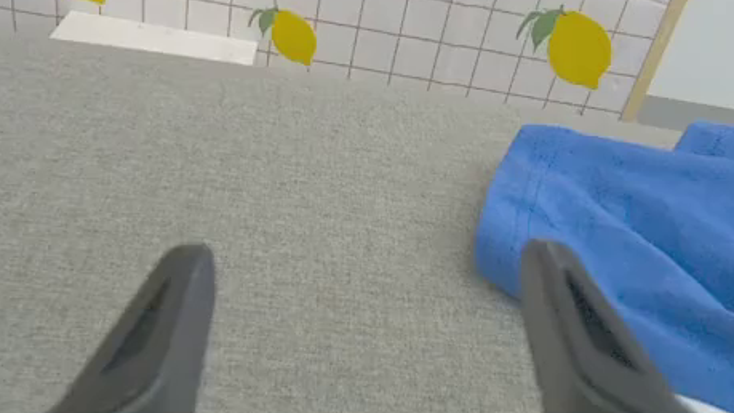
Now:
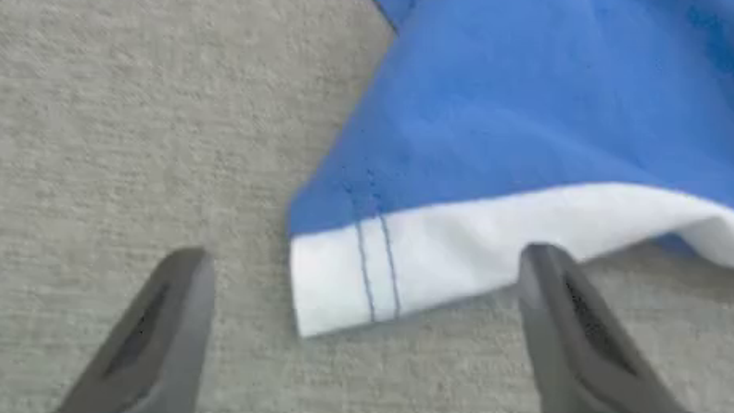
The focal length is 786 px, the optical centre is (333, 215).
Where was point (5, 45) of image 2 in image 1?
[211, 391]
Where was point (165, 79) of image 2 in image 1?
[320, 409]
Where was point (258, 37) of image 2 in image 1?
[384, 374]
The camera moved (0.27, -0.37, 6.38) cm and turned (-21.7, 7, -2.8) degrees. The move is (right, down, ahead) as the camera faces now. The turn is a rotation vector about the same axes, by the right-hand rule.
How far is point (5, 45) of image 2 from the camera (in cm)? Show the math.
In image 1: (211, 391)
Lens distortion: small
With the camera's turn undone = (211, 391) rotated by (21.7, -7, 2.8) degrees = (110, 81)
Parallax in x = 110 - 5 = 105 px
Pixels from centre = 110 - 333 = -223 px
Depth = (focal length * move right - pixels from centre * move ahead) / parallax = (786 * 0.27 - (-223) * 6.38) / 105 = (212.22 - (-1422.74)) / 105 = 1634.96 / 105 = 15.6 cm
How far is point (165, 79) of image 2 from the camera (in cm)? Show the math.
In image 1: (320, 409)
Lens distortion: small
With the camera's turn undone = (320, 409) rotated by (21.7, -7, 2.8) degrees = (221, 104)
Parallax in x = 221 - 165 = 56 px
Pixels from centre = 221 - 333 = -112 px
Depth = (focal length * move right - pixels from centre * move ahead) / parallax = (786 * 0.27 - (-112) * 6.38) / 56 = (212.22 - (-714.56)) / 56 = 926.78 / 56 = 16.5 cm
